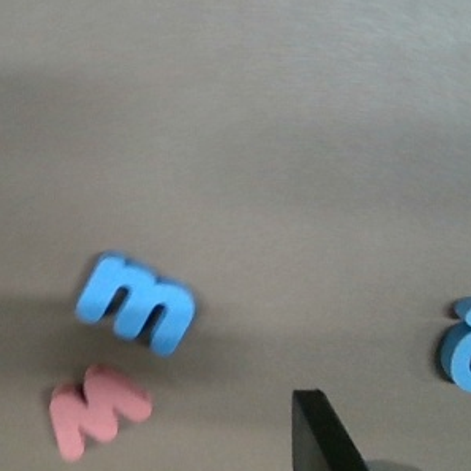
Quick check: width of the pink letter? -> 0.021 m
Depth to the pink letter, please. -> 0.211 m
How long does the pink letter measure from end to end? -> 0.033 m
